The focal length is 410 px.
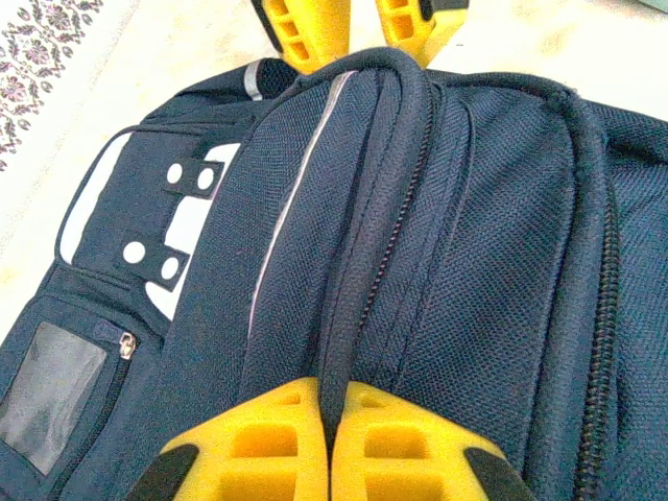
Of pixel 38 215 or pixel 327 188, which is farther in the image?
pixel 38 215

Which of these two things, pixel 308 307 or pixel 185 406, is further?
pixel 185 406

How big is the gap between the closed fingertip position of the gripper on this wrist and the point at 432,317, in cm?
3.2

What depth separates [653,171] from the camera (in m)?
0.121

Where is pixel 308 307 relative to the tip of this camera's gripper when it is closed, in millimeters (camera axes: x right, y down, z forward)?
(-6, -20, 15)

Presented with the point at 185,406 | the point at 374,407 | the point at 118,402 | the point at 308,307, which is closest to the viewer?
the point at 374,407

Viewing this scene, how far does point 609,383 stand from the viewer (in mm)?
88

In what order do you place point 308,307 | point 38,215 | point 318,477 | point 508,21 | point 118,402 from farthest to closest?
point 38,215 > point 508,21 > point 118,402 > point 308,307 > point 318,477

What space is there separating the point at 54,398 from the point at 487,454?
286 mm

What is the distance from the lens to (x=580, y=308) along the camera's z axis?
9.1cm

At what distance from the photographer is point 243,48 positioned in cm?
43.9

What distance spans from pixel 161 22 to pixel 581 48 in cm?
51.6

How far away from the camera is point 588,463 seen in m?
0.086

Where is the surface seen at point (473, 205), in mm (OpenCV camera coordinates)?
(39, -13, 110)

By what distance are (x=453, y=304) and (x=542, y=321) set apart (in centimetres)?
2.0

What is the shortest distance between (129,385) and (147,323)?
37 mm

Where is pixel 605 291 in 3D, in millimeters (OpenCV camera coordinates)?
(65, 9, 94)

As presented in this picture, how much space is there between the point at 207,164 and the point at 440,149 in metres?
0.181

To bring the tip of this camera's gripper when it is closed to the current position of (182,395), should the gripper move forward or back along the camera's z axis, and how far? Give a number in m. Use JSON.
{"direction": "forward", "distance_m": 0.051}

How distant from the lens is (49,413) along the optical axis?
255mm

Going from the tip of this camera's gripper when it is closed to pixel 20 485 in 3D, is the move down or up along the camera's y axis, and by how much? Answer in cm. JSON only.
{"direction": "down", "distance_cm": 10.2}

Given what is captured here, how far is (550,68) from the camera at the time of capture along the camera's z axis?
0.895ft

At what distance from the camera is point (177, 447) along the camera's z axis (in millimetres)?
63

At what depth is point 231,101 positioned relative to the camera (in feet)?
0.952

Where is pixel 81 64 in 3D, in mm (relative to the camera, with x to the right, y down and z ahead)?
(-331, -256, 549)

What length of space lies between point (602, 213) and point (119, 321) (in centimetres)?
26.1

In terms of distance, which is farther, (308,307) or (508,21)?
(508,21)
